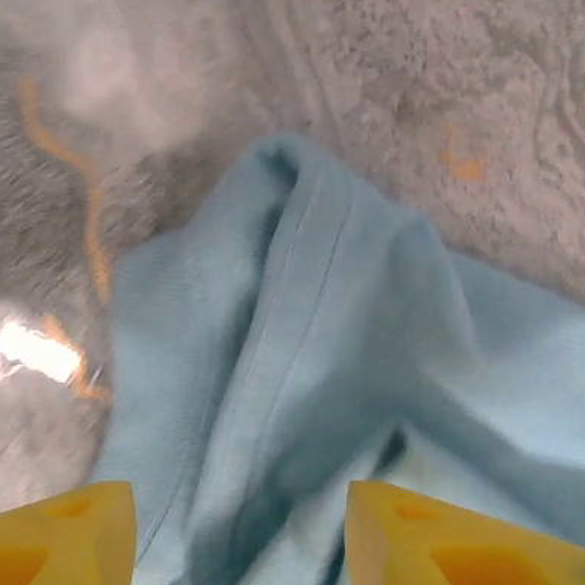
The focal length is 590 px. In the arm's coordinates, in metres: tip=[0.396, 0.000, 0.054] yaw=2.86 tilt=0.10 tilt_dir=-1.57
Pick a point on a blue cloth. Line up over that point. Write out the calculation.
Blue cloth: pixel (308, 345)
Spot straight below the gripper: (242, 445)
Error right in the image ≈ 0.012 m
Error up in the image ≈ 0.019 m
Image right, in the arm's axes = (cos(yaw), sin(yaw)) = (cos(2.86), sin(2.86)) = (-0.961, 0.278)
Image up, in the arm's axes = (-sin(yaw), cos(yaw)) = (-0.278, -0.961)
Move = error right × image right + error up × image up = 0.012 × (-0.961, 0.278) + 0.019 × (-0.278, -0.961) = (-0.017, -0.015) m
Goal = tip + move = (0.396, 0.000) + (-0.017, -0.015) = (0.379, -0.015) m
Distance to move = √((-0.017)² + (-0.015)²) = 0.023 m
Lined up to begin with (within 0.02 m)? 0.023 ≥ 0.02, so no
